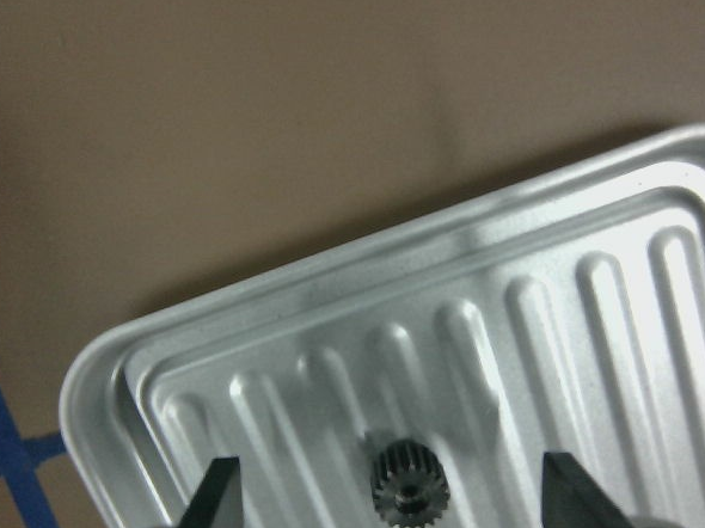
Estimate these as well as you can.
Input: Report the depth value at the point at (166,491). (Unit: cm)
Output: Looks like 16.1 cm.
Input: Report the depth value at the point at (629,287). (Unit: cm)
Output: Looks like 14.9 cm.
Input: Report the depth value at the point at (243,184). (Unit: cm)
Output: Looks like 14.4 cm.
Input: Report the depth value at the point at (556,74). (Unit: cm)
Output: Looks like 13.9 cm.
